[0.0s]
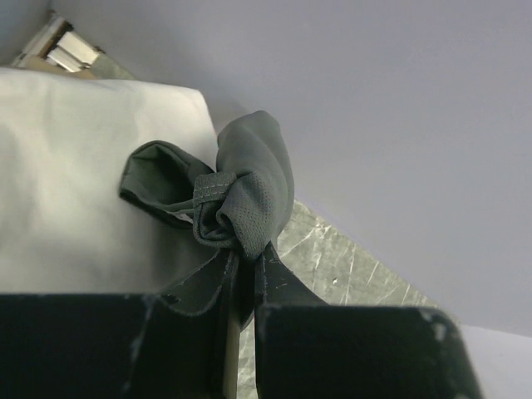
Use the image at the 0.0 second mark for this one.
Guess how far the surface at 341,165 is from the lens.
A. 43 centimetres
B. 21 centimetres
A. 43 centimetres
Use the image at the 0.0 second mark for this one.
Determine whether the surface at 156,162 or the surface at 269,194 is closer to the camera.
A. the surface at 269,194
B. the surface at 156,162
A. the surface at 269,194
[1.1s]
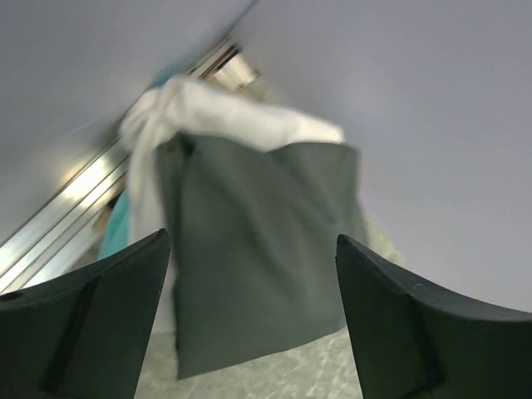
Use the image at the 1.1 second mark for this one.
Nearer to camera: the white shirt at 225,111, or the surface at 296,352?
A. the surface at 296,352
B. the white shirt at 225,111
B. the white shirt at 225,111
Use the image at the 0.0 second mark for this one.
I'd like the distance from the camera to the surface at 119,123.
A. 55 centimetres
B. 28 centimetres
B. 28 centimetres
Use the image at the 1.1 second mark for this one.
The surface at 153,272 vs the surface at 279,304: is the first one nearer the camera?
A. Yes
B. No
A. Yes
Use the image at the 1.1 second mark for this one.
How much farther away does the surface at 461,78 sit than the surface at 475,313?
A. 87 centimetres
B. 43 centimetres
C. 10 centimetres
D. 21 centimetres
D. 21 centimetres
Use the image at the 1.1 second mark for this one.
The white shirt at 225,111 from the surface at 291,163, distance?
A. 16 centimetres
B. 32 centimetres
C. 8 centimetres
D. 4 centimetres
C. 8 centimetres
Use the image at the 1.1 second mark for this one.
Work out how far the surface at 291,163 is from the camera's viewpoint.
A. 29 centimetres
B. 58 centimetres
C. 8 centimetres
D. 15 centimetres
A. 29 centimetres
